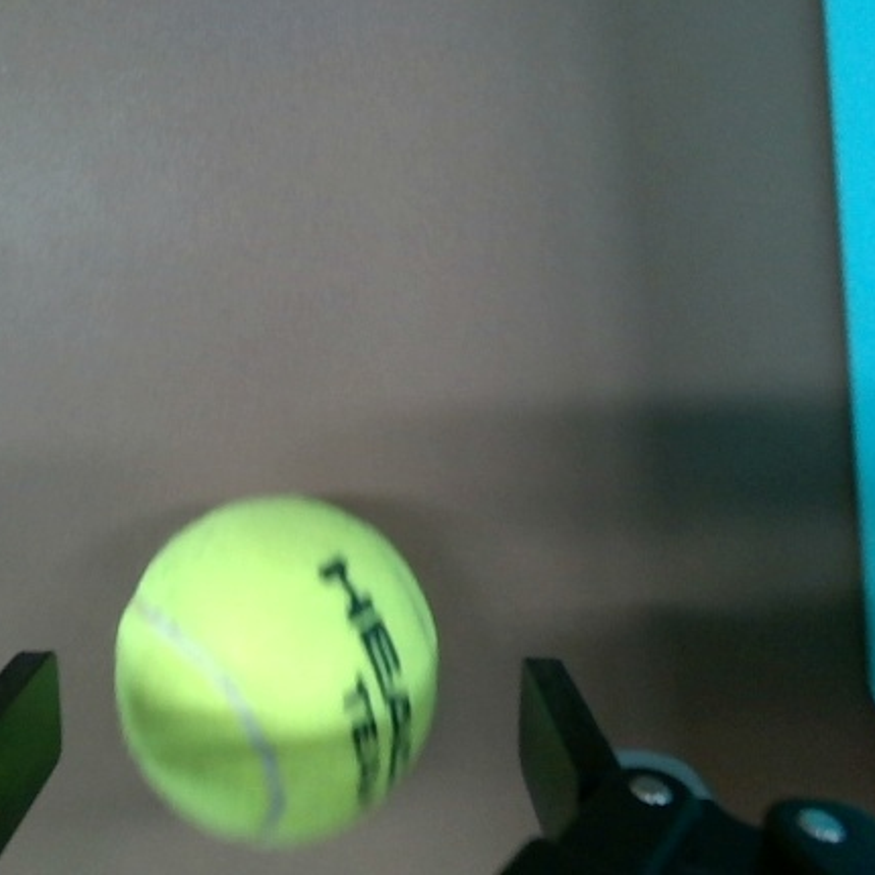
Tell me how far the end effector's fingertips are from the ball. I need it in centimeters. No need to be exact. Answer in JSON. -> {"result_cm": 3}
